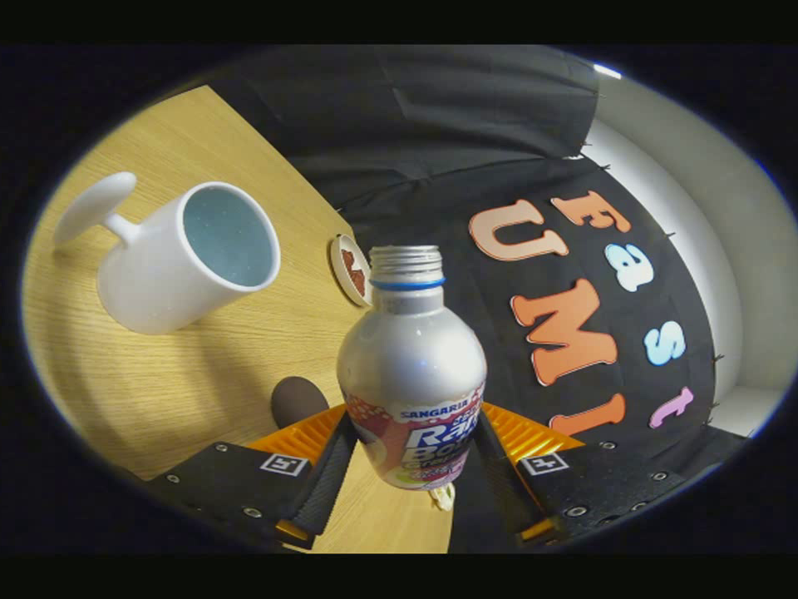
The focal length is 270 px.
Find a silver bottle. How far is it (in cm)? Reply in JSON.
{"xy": [410, 356], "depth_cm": 9.2}
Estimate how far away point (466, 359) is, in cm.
9.9
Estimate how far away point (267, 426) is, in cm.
18.7
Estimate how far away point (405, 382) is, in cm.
9.1
